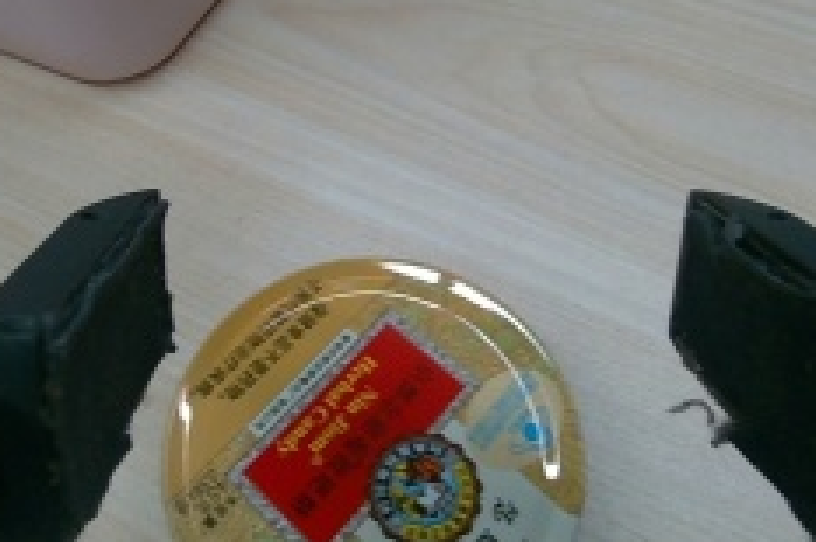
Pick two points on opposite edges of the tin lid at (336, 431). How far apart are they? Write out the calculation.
True span ≈ 6.8 cm
Edge pixels: (169, 431), (579, 431)
Span in pixels = 579 − 169 = 410 px
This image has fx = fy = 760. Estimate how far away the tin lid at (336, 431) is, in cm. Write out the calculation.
Depth = focal length × true span / span in pixels = 760 × 6.8 / 410 = 12.6 cm
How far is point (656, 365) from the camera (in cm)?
15.7
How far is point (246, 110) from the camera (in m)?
0.200
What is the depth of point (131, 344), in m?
0.084
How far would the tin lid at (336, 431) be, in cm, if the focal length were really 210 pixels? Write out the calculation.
Depth = focal length × true span / span in pixels = 210 × 6.8 / 410 = 3.5 cm
